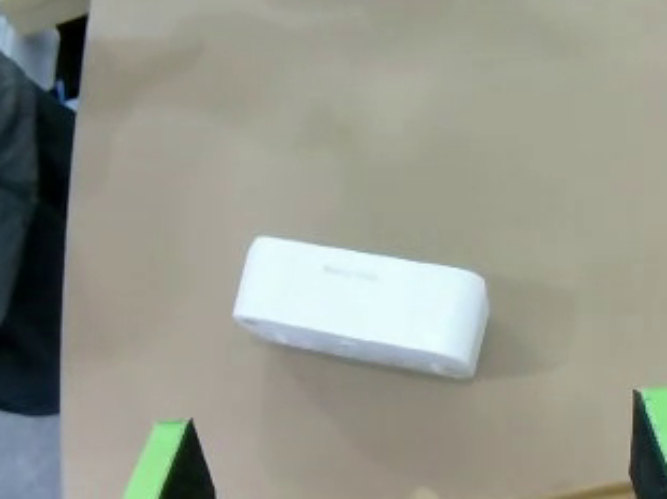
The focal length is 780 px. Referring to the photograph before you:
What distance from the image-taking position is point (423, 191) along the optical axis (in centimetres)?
49.9

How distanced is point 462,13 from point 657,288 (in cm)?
24.1

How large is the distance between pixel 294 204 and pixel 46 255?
361 mm

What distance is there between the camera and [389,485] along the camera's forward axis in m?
0.44

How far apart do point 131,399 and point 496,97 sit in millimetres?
316

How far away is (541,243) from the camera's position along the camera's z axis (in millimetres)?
470

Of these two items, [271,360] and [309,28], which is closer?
[271,360]

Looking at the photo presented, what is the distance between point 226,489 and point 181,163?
23.0cm

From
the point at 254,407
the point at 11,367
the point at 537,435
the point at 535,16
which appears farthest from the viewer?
the point at 11,367

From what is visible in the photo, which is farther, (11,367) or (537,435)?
(11,367)

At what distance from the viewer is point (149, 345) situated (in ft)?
1.67

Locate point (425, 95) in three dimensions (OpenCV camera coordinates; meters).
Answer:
(0.063, -0.106, 0.524)

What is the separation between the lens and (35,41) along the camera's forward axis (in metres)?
1.80

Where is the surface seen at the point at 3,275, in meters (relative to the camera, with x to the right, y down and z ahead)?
(-0.300, 0.026, 0.666)

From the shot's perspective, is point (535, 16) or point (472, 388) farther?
point (535, 16)

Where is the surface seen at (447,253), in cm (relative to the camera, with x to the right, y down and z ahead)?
(7.1, 0.3, 48.2)

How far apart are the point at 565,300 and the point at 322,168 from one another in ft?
0.60

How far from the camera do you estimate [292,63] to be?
55.8cm

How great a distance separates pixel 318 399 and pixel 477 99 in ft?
0.74

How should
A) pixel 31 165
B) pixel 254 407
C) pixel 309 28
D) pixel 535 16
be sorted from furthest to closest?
pixel 31 165 > pixel 309 28 > pixel 535 16 > pixel 254 407

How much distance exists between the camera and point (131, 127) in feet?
1.88

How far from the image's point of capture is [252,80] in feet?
1.84

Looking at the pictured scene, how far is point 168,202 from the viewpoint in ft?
1.78
